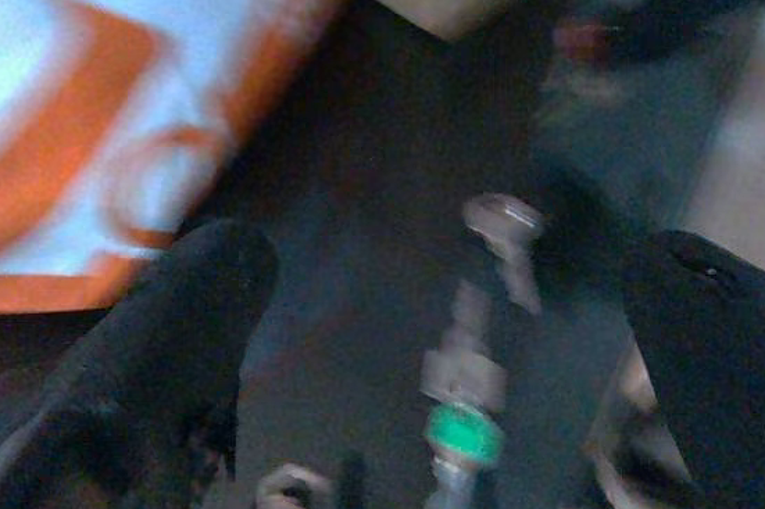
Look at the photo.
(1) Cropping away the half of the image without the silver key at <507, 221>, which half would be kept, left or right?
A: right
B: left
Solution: A
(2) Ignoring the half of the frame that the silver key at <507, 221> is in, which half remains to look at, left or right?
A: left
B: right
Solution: A
